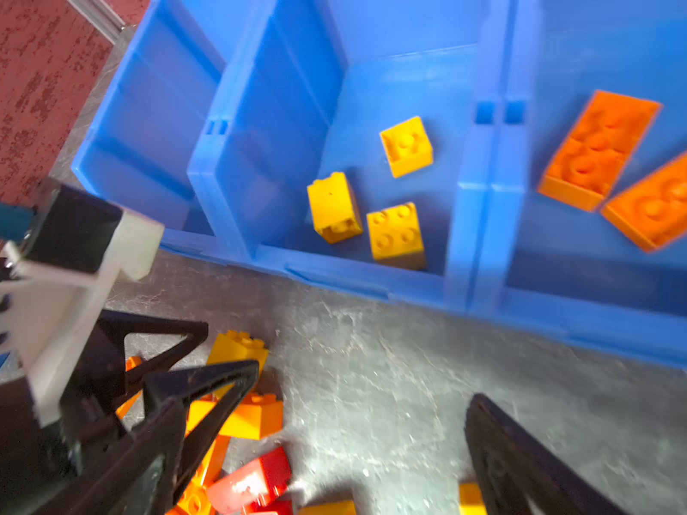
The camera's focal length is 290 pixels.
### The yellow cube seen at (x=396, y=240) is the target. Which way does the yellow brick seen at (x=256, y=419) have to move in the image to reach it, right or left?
right

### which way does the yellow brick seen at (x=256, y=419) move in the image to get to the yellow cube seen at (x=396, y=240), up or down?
up

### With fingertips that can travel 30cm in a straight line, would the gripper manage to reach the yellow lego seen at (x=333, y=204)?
yes

